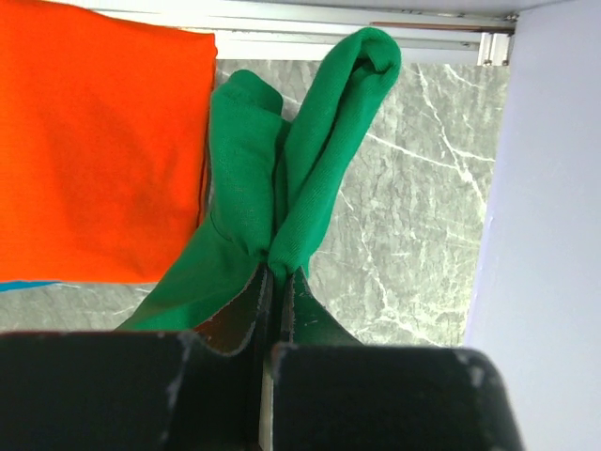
Operator: Find the distance between pixel column 572, row 154 and the camera. Measure in cm.
Robot: ~39.6 centimetres.
Operator: Find the distance between pixel column 579, row 92 and the camera. Measure in cm.
Robot: ~38.1 centimetres.
Operator: Find the distance between pixel column 125, row 236 and the camera. Measure in cm.
Robot: ~30.1 centimetres.
Operator: Find the distance between pixel column 128, row 185 and the camera. Measure in cm.
Robot: ~29.5 centimetres.
